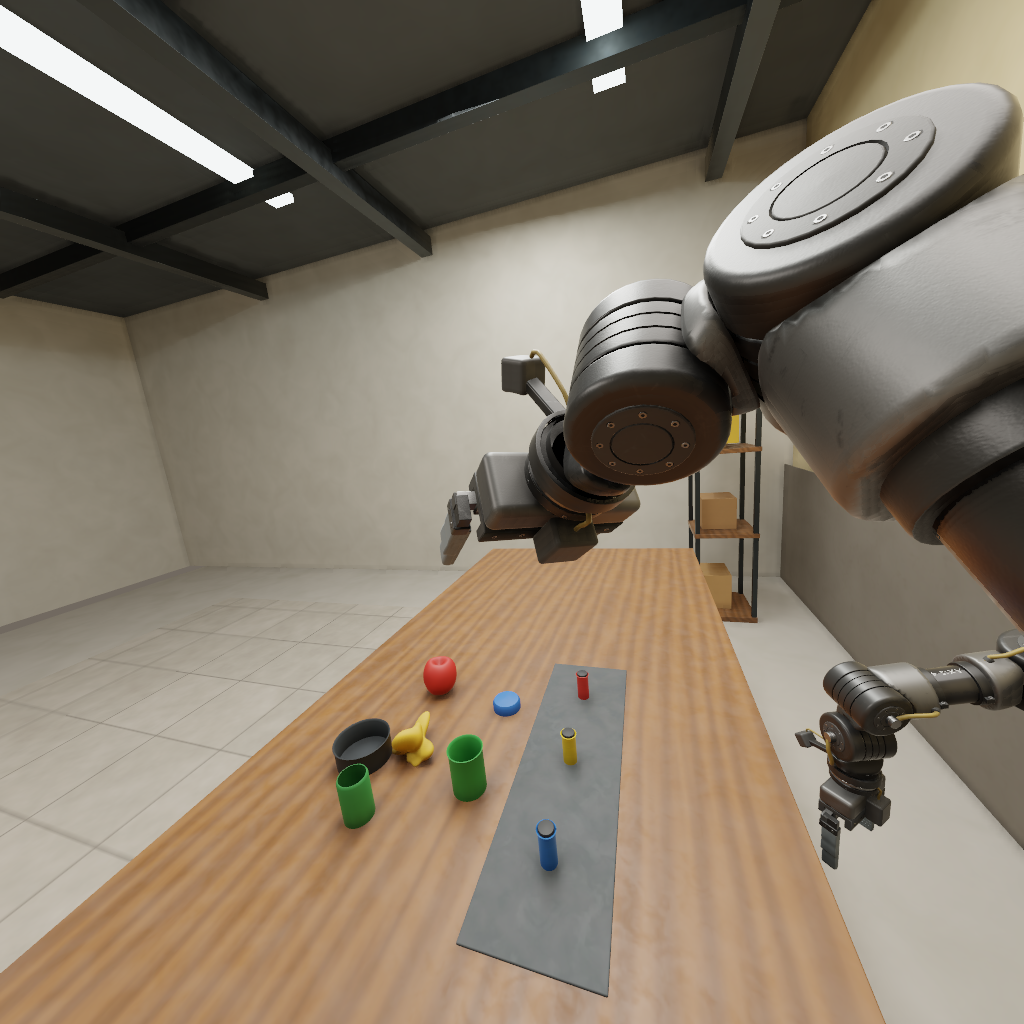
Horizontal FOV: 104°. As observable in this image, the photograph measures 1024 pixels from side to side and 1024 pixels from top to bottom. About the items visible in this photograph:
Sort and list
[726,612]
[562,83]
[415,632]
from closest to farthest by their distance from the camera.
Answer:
[415,632]
[562,83]
[726,612]

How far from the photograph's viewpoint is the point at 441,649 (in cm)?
128.4

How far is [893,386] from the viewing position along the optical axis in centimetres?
9.2

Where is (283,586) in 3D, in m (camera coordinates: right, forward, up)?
(-2.627, 4.539, -0.856)

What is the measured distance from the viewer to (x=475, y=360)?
3904mm

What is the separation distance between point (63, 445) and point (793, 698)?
740.6cm

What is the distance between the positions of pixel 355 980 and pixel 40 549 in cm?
643.6

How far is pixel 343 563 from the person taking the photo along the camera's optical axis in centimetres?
497.5

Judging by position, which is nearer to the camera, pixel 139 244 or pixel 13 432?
pixel 139 244

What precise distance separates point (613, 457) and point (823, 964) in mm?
723

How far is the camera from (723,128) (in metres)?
2.50

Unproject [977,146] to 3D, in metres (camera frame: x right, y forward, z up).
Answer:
(0.109, 0.093, 0.086)

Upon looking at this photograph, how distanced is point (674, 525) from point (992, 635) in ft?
7.65

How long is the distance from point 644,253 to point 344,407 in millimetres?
3372

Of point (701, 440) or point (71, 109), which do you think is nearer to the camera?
point (701, 440)

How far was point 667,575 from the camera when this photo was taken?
170.8 centimetres

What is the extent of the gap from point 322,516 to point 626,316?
532.3 cm

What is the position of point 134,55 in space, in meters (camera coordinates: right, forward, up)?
(-1.850, 1.935, 2.237)

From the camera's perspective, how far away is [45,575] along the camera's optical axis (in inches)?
175.77

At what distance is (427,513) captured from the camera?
4446 millimetres

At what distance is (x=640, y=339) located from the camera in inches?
6.25

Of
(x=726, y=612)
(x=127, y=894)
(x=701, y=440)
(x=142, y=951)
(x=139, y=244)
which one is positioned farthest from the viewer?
(x=139, y=244)
